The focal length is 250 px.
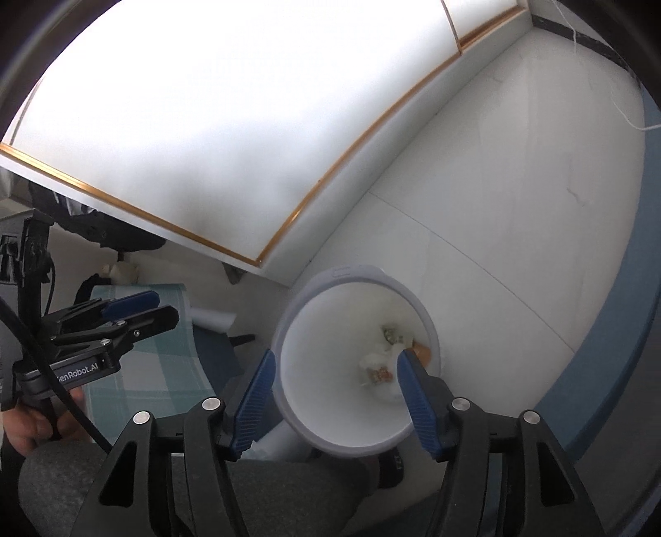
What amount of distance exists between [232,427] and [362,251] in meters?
0.50

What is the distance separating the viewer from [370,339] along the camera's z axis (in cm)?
43.0

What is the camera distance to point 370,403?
39.3cm

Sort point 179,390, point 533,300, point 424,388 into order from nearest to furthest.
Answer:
point 424,388
point 179,390
point 533,300

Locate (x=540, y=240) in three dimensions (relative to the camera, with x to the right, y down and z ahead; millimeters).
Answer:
(374, -85, 352)

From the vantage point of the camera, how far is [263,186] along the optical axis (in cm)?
40.8

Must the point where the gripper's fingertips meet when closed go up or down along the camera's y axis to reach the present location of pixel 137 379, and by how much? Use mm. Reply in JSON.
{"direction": "down", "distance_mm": 97}

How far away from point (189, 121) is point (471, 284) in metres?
0.53

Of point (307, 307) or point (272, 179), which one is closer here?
point (307, 307)

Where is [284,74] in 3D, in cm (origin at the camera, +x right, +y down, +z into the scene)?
(-8.2, -32.5, 28.3)

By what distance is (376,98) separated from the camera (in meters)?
0.40

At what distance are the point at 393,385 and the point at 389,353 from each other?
58 millimetres

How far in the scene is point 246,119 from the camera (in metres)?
0.31

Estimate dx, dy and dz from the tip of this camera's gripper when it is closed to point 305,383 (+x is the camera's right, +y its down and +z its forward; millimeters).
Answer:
(-44, 95, 197)

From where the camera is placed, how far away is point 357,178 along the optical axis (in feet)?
1.71

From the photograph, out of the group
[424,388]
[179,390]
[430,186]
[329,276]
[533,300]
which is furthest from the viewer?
[430,186]

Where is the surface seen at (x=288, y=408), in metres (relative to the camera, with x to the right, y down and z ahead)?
(-0.059, 0.147, 0.278)

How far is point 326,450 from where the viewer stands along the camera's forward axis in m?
0.22

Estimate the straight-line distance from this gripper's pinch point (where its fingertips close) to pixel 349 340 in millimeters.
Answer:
284

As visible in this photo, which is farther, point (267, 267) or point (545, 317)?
point (267, 267)

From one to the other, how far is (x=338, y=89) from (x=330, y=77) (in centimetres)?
2.9

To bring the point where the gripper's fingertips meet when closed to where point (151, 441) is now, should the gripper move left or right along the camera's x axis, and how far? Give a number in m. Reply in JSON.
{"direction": "left", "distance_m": 0.058}

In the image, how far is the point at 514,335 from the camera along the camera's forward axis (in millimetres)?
350

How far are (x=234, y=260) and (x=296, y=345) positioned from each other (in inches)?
9.62

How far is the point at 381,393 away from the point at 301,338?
0.638 feet

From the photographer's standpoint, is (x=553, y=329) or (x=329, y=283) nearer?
(x=329, y=283)

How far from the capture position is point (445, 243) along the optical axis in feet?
1.48
